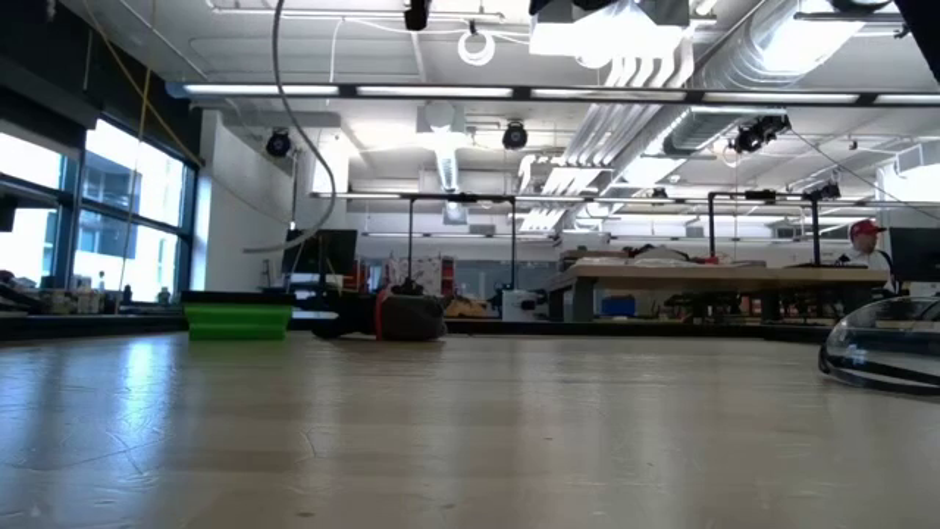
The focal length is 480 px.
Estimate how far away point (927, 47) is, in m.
0.40
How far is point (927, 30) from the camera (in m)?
0.40
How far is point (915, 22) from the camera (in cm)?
40.5
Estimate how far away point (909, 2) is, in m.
0.40
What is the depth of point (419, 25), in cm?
50.3
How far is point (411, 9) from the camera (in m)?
0.48
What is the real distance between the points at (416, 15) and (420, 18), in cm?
0.7
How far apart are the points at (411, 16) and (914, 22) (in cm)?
44.8
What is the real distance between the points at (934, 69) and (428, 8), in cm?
45.4
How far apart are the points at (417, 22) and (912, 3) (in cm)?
43.8
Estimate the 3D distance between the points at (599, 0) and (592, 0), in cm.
0.8
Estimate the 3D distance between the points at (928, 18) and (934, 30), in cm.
1.1
